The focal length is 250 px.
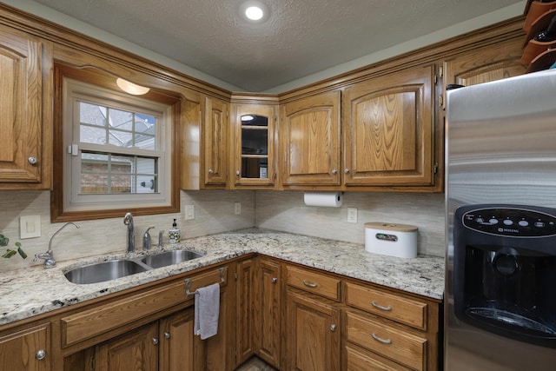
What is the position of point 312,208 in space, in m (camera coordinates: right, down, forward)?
(0.32, 0.22, 2.33)

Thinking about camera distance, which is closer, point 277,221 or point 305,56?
point 305,56

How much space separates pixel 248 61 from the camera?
6.87 ft

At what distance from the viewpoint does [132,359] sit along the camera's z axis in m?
1.28

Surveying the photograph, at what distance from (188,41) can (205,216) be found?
1.43 m

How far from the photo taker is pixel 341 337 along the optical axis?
4.74ft

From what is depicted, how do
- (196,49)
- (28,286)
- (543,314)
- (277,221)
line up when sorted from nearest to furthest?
(543,314) < (28,286) < (196,49) < (277,221)

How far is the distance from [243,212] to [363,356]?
1.70 metres

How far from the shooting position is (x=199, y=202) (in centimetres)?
227

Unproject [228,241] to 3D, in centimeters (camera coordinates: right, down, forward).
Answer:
(-42, 47, 208)

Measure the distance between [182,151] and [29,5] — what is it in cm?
117

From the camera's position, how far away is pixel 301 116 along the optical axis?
2008 millimetres

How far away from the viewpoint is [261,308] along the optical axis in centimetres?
185

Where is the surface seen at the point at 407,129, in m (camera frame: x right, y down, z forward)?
(0.78, -0.34, 1.50)

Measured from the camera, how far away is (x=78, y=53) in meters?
1.37

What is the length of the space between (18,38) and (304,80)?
6.37 feet

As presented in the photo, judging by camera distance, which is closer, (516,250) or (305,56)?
(516,250)

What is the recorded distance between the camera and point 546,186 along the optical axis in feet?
2.58

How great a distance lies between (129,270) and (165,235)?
40cm

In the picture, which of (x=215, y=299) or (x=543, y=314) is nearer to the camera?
(x=543, y=314)

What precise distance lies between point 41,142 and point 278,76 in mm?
1841

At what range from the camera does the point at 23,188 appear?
1.17 metres

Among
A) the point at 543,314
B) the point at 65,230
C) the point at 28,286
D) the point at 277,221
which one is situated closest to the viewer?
the point at 543,314
